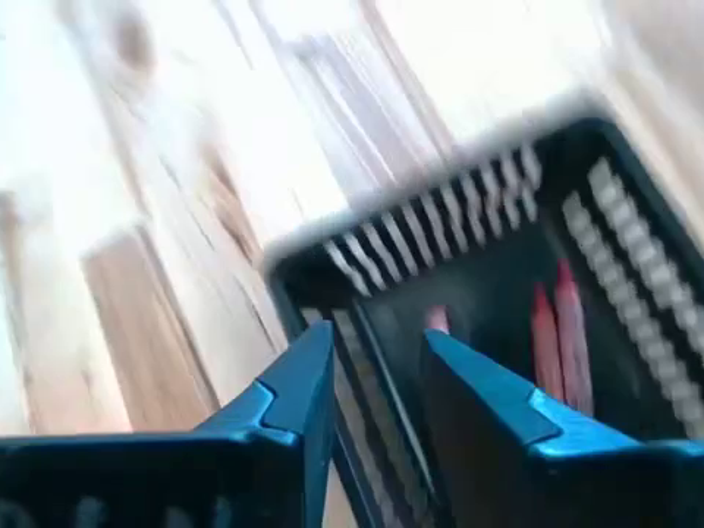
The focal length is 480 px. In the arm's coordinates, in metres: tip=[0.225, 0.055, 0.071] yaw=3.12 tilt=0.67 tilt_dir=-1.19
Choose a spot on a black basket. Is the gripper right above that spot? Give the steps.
Black basket: at (456, 247)
Spot straight below the gripper: (432, 362)
Offset right in the image ≈ 0.013 m
Offset up in the image ≈ 0.042 m
Image right, in the arm's axes = (cos(yaw), sin(yaw)) = (cos(3.12), sin(3.12)) = (-1.000, 0.022)
Image up, in the arm's axes = (-sin(yaw), cos(yaw)) = (-0.022, -1.000)
Move = offset right * image right + offset up * image up = 0.013 * (-1.000, 0.022) + 0.042 * (-0.022, -1.000) = (-0.014, -0.042) m
New position = tip + move = (0.225, 0.055) + (-0.014, -0.042) = (0.211, 0.013) m
Distance to move = sqrt((-0.014)^2 + (-0.042)^2) = 0.044 m
Lined up (within 0.02 m)? 0.044 >= 0.02, so no
